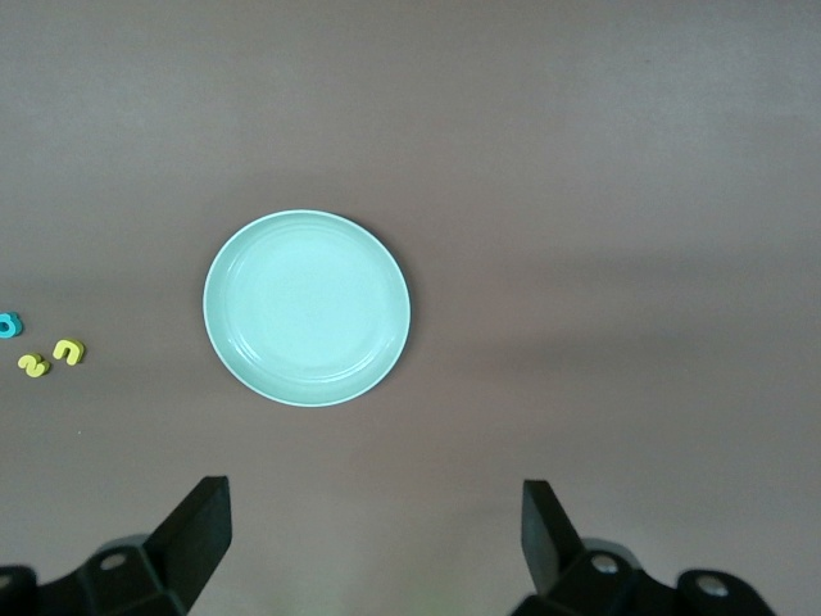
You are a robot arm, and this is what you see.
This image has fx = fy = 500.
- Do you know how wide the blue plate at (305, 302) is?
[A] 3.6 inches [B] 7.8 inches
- [B] 7.8 inches
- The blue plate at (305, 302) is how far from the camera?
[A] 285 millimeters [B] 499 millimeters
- [B] 499 millimeters
